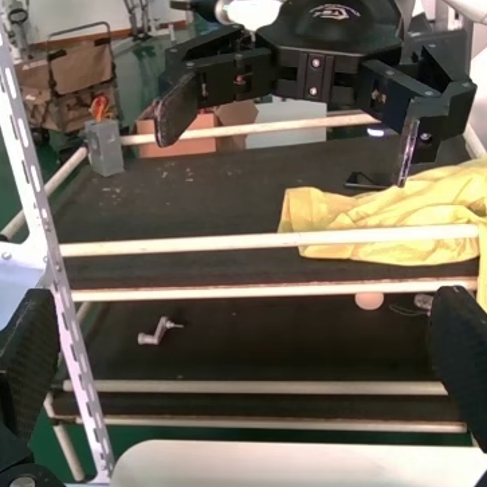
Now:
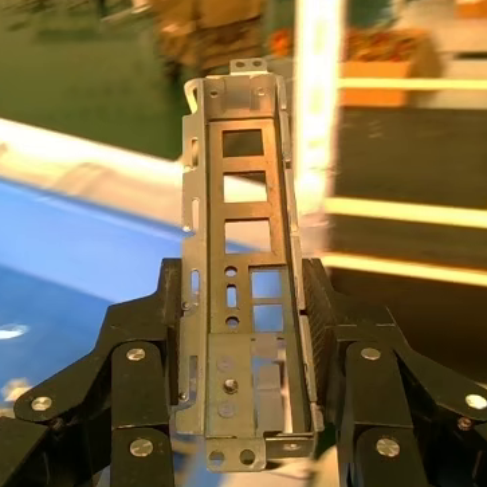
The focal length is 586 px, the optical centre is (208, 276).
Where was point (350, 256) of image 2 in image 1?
[158, 289]
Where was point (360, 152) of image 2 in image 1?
[173, 196]
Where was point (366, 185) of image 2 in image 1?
[180, 225]
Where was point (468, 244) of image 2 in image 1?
[254, 263]
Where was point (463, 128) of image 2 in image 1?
[263, 164]
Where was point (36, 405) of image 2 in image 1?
on the gripper
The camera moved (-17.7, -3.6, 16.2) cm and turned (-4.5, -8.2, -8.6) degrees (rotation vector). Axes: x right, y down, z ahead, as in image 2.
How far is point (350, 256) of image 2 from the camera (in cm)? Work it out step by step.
Same point in image 1: (158, 289)
Lens distortion: small
Without the rotation = (158, 289) rotated by (4.5, 8.2, 8.6) degrees = (244, 242)
Shift in x = 244 - 350 = -106 px
Pixels from centre = 244 - 208 = 36 px
Depth = (focal length * move right - pixels from centre * move ahead) / shift = (586 * (-17.7) - 36 * 16.2) / (-106) = (-10372.2 - 583.2) / (-106) = -10955.4 / (-106) = 103.4 cm
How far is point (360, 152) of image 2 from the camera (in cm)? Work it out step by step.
Same point in image 1: (173, 196)
Lens distortion: small
Without the rotation = (173, 196) rotated by (4.5, 8.2, 8.6) degrees = (273, 150)
Shift in x = 273 - 360 = -87 px
Pixels from centre = 273 - 208 = 65 px
Depth = (focal length * move right - pixels from centre * move ahead) / shift = (586 * (-17.7) - 65 * 16.2) / (-87) = (-10372.2 - 1053) / (-87) = -11425.2 / (-87) = 131.3 cm
